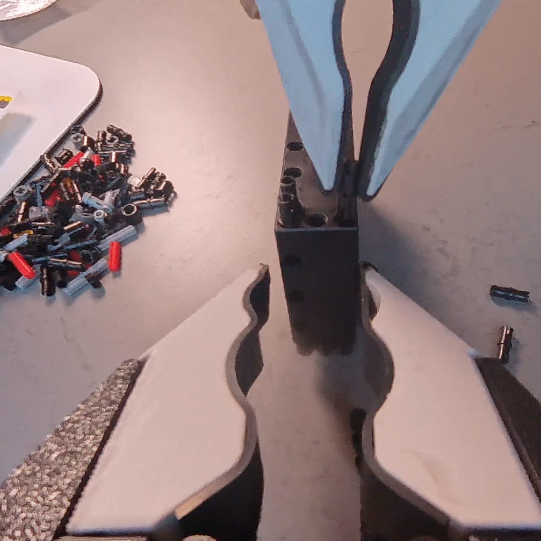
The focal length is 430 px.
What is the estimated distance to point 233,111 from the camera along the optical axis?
0.277 metres

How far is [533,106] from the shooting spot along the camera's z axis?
0.802 ft

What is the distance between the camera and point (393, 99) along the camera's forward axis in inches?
4.01

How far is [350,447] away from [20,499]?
118mm

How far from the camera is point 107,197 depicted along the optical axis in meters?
0.236

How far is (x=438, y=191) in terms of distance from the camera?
0.725ft

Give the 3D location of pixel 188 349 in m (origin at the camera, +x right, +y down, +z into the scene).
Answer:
(-0.018, 0.019, 0.099)

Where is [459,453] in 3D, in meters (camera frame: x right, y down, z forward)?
(0.033, 0.032, 0.068)

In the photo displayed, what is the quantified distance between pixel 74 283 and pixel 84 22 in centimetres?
22.8

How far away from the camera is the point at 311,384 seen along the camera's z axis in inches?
6.87

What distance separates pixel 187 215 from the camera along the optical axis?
0.236 m

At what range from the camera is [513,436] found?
7.0 cm

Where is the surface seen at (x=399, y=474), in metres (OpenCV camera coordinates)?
(0.021, 0.033, 0.065)

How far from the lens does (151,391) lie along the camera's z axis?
0.087 meters

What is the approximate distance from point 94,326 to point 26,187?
0.100m
